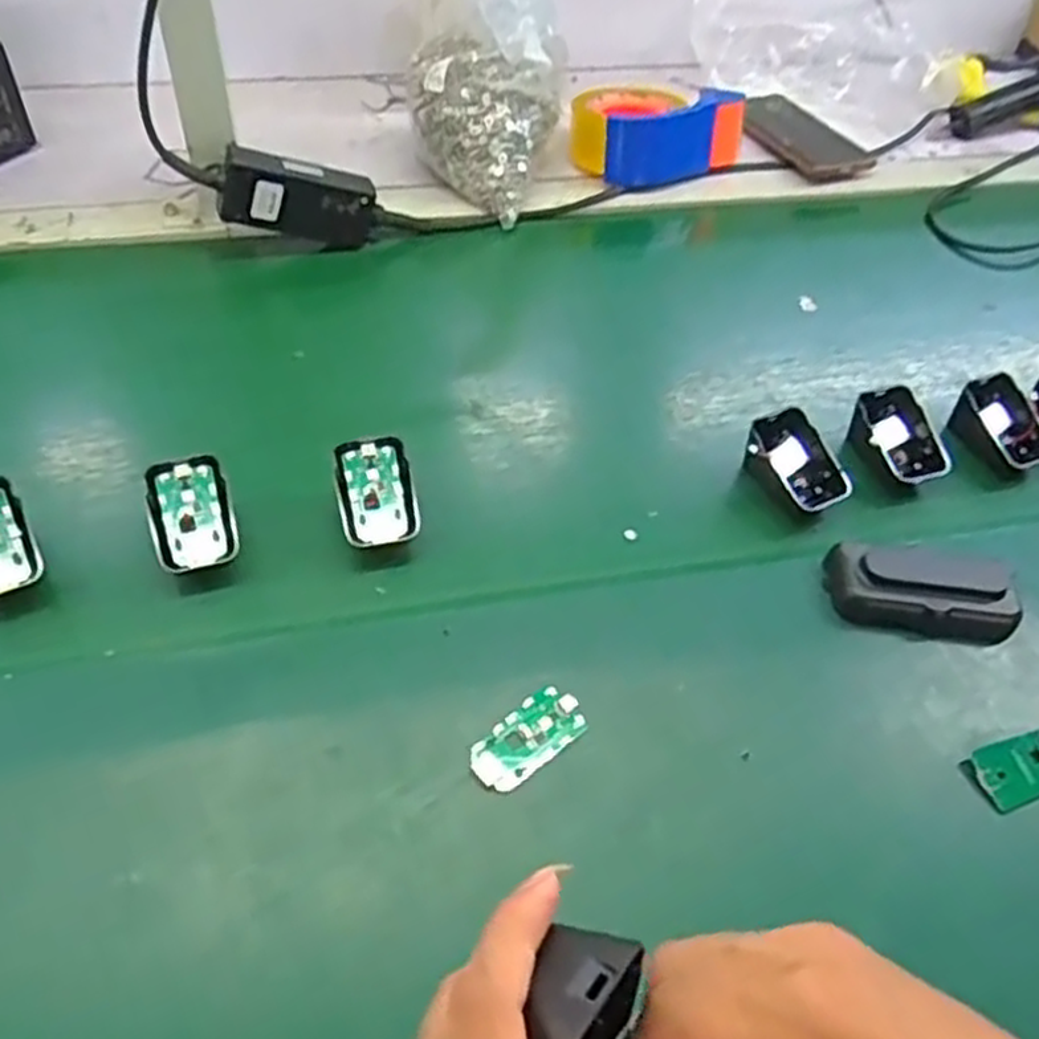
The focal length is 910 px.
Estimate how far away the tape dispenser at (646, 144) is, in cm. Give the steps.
Opposite edges: (569, 137), (742, 137)
Actual span ≈ 15.8 cm
Apparent span = 742 - 569 = 173 px
Distance = focal length × actual span / apparent span = 910 × 15.8 / 173 = 83.1 cm
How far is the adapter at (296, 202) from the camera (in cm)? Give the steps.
Opposite edges: (221, 181), (375, 220)
Actual span ≈ 12.4 cm
Apparent span = √((375 - 221)² + (220 - 181)²) = 159 px
Distance = focal length × actual span / apparent span = 910 × 12.4 / 159 = 71.0 cm
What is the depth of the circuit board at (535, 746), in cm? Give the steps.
Opposite edges: (478, 780), (575, 697)
Actual span ≈ 6.5 cm
Apparent span = √((575 - 478)² + (780 - 697)²) = 128 px
Distance = focal length × actual span / apparent span = 910 × 6.5 / 128 = 46.2 cm
